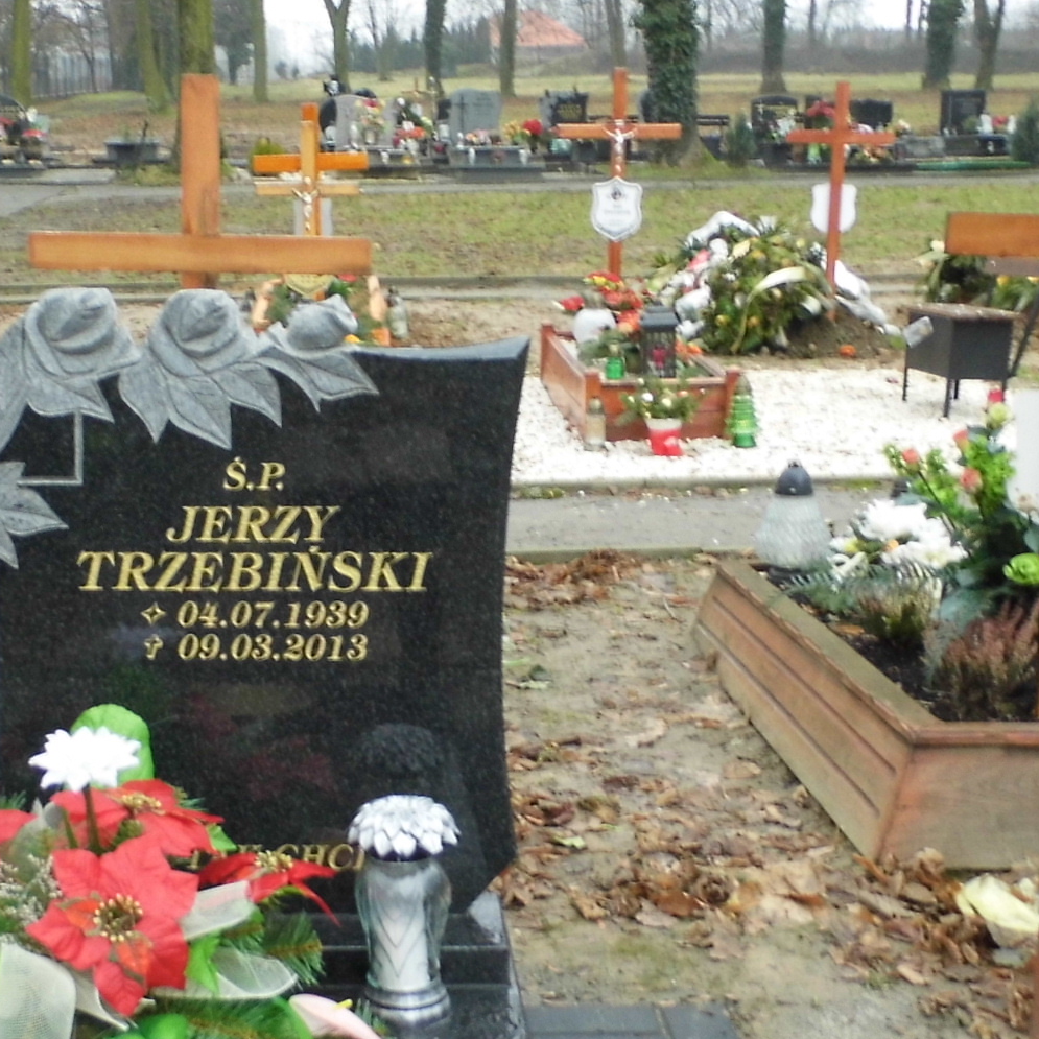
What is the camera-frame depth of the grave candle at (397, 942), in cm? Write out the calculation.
Edge pixels: (403, 860), (402, 1026)
Actual size parallel to the image plane ≈ 22.4 cm
Size in pixels = √((403 - 402)² + (1026 - 860)²) = 166 px
Focal length ≈ 1930 px
Distance from the camera = focal length · actual size / size in pixels = 1930 · 22.4 / 166 = 260.4 cm
